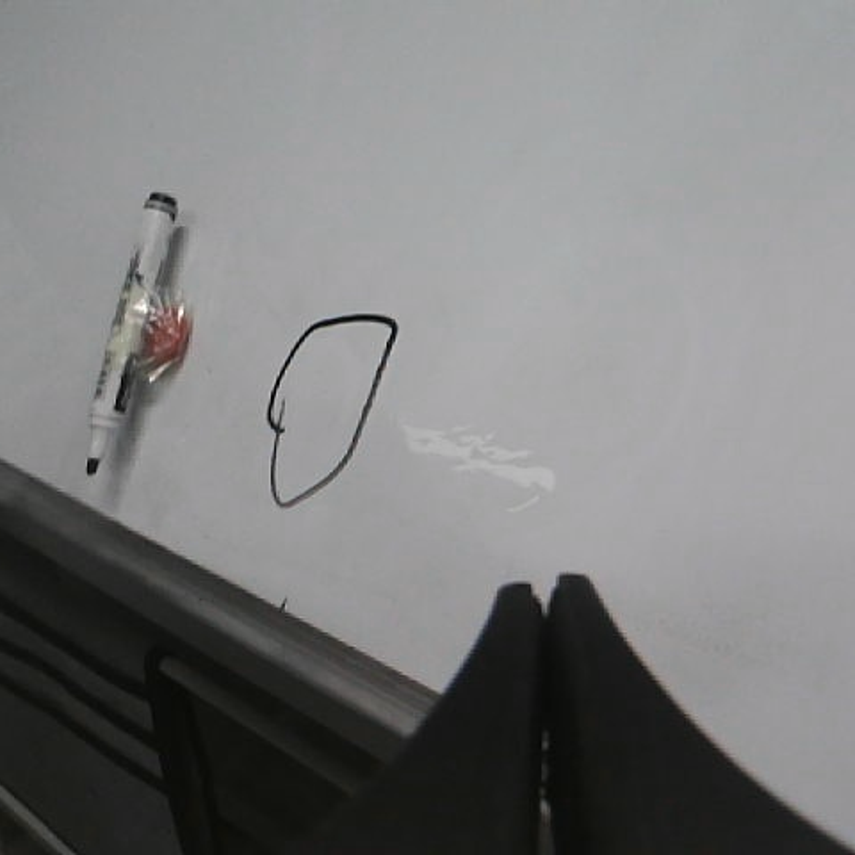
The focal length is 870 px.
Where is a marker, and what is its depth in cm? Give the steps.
Pixel: (123, 346)
Edges: (93, 473), (163, 193)
Size in pixels = sqrt((163 - 93)^2 + (473 - 193)^2) = 289 px
Actual size: about 13.9 cm
Depth = focal length * actual size / size in pixels = 870 * 13.9 / 289 = 41.8 cm
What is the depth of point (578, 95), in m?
0.35
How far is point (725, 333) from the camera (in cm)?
30.1
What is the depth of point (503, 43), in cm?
37.8
